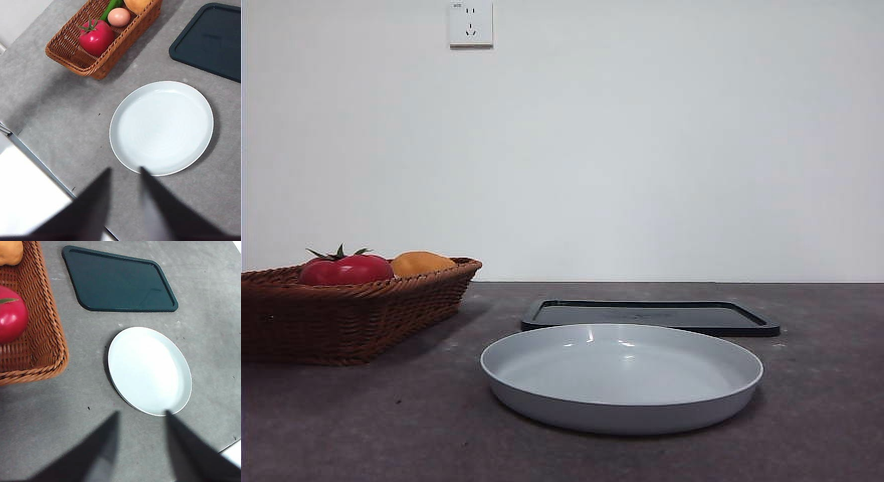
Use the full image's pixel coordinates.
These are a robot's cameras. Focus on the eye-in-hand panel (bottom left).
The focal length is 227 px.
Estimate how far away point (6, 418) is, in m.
0.29
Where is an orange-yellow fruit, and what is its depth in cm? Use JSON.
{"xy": [1, 250], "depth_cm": 34.2}
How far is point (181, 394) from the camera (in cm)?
45.3
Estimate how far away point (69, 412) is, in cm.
33.6
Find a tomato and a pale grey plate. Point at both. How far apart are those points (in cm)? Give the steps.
Tomato: at (1, 316), depth ≈ 27.5 cm
Pale grey plate: at (149, 369), depth ≈ 44.7 cm
Gap across the image ≈ 19.6 cm
Depth gap = 44.7 − 27.5 = 17.2 cm
Distance = √(gap across the image² + depth gap²) = √(19.6² + 17.2²) = 26.1 cm
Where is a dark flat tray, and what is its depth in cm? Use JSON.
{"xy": [119, 282], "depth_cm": 52.5}
